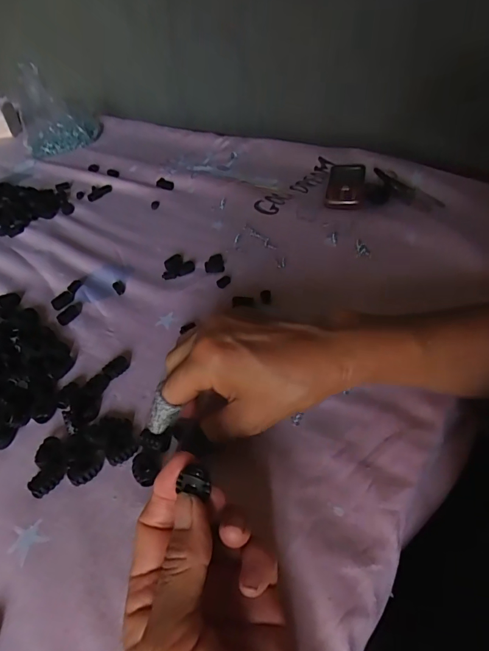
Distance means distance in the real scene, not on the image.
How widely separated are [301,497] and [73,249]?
40.4cm

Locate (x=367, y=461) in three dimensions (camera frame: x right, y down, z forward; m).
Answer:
(0.083, 0.092, 0.278)

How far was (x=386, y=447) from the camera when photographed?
285 mm

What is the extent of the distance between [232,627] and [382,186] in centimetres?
54.6

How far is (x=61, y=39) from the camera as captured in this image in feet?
3.84

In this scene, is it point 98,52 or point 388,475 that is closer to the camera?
point 388,475

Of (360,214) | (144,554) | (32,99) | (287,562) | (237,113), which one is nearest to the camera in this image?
(144,554)

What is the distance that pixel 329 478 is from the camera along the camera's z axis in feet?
0.89

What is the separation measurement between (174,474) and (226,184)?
0.49 metres

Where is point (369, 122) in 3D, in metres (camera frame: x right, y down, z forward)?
(0.297, -0.484, 0.971)

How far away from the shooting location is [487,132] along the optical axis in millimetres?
919

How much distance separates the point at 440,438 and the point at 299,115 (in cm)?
90.2

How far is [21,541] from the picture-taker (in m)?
0.25

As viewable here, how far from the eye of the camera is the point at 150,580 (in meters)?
0.20

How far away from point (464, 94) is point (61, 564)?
3.258 ft

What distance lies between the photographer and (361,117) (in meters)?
0.96

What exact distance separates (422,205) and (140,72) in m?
0.99

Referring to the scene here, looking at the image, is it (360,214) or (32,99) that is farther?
(32,99)

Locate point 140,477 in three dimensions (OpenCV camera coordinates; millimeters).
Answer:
(-70, 102, 273)

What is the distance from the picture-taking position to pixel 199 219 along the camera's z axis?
1.820 feet

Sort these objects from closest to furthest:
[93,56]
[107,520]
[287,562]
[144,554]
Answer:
[144,554], [287,562], [107,520], [93,56]

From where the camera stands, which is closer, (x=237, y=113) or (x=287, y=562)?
(x=287, y=562)

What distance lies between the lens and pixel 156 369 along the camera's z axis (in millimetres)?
359
